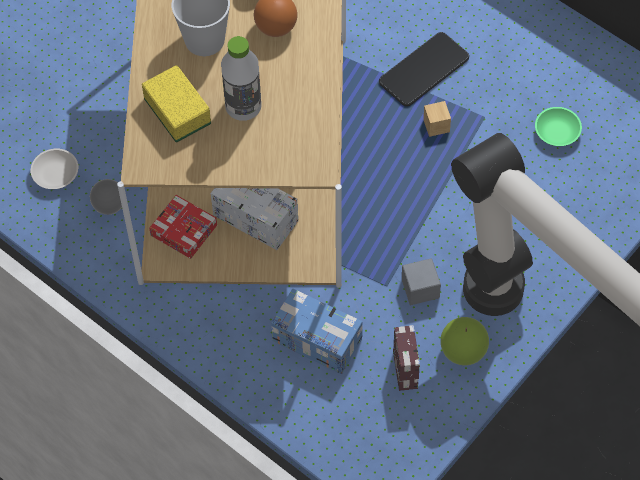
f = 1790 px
The spot at (152,190) has a depth from the camera of two hundred ninety-six centimetres.
The picture puts the box seen at (183,226) at a depth of two hundred eighty-nine centimetres.
The bowl seen at (558,126) has a depth from the camera of three hundred two centimetres.
From the look of it, the spot at (357,313) is two hundred eighty-five centimetres from the camera.
The spot at (392,83) appears at a camera distance of three hundred six centimetres.
Seen from the camera, the spot at (402,64) lies at a depth of three hundred eight centimetres.
